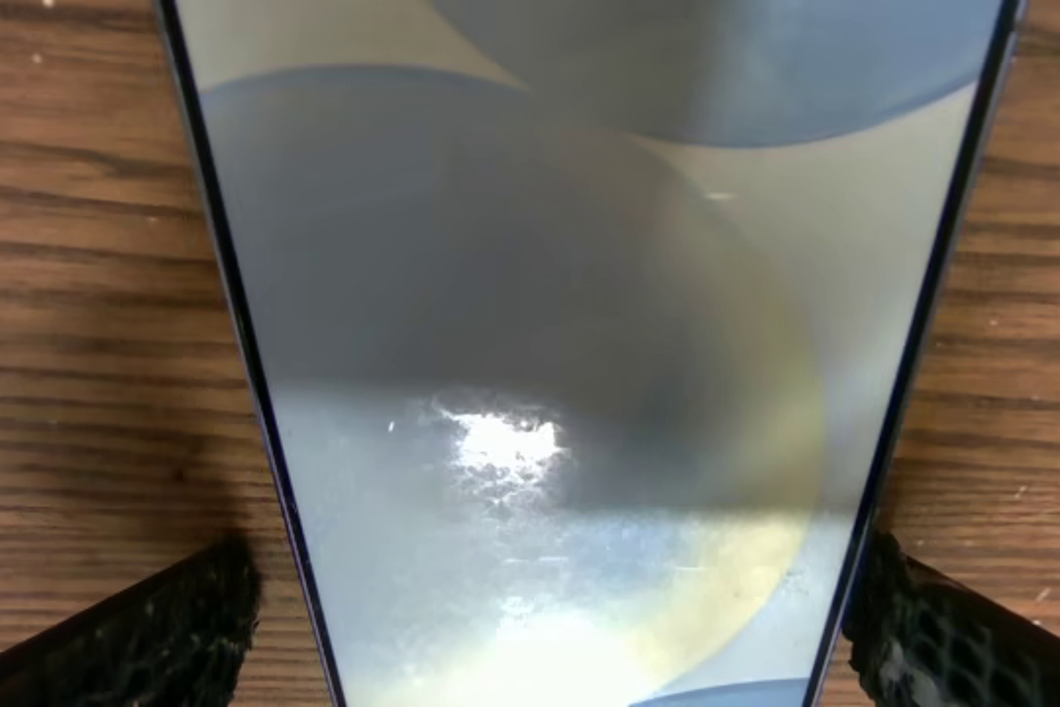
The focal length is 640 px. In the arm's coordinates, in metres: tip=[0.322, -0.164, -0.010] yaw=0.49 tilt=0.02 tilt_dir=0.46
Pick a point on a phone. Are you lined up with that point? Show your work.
Phone: pixel (583, 213)
Going straight down, the gripper lands at: (554, 581)
Error right in the image ≈ 0.003 m
Error up in the image ≈ 0.056 m
Image right, in the arm's axes = (cos(yaw), sin(yaw)) = (cos(0.49), sin(0.49)) = (0.882, 0.471)
Image up, in the arm's axes = (-sin(yaw), cos(yaw)) = (-0.471, 0.882)
Move = error right × image right + error up × image up = 0.003 × (0.882, 0.471) + 0.056 × (-0.471, 0.882) = (-0.024, 0.051) m
New position = tip + move = (0.322, -0.164) + (-0.024, 0.051) = (0.298, -0.113) m
Distance to move = √((-0.024)² + 0.051²) = 0.056 m
Lined up (within 0.02 m)? 0.056 ≥ 0.02, so no
